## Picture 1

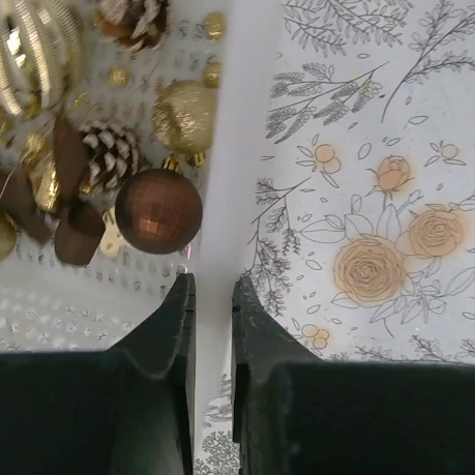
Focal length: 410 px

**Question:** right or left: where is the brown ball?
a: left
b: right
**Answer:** a

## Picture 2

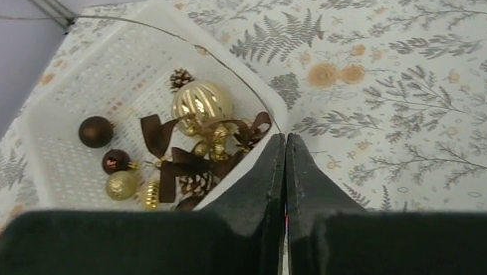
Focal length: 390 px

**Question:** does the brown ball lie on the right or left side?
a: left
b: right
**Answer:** a

